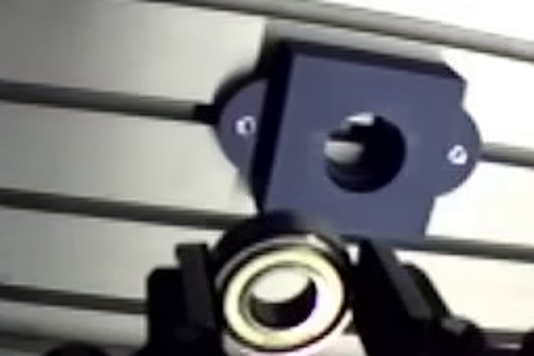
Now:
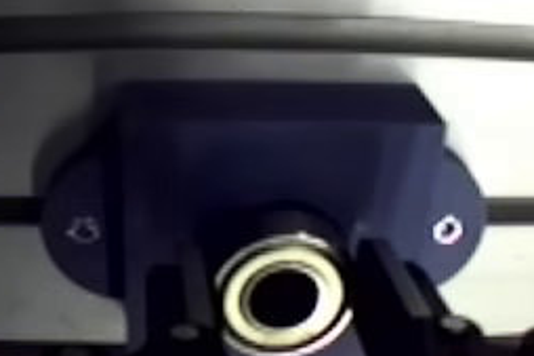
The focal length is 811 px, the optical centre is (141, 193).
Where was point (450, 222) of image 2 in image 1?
[460, 150]
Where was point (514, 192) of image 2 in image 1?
[499, 141]
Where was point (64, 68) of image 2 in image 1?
[245, 25]
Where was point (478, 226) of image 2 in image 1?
[475, 158]
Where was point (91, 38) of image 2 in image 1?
[263, 10]
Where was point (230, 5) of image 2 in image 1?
[349, 1]
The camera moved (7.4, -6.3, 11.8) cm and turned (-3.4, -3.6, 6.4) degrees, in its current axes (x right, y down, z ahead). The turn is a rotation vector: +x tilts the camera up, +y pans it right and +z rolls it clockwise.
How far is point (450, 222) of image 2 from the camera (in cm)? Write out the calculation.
Match in image 1: (460, 150)
Lens distortion: too large to triangulate
Depth ≈ 20.8 cm
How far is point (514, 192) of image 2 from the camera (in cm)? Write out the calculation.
Match in image 1: (499, 141)
Lens distortion: too large to triangulate
Depth ≈ 21.1 cm
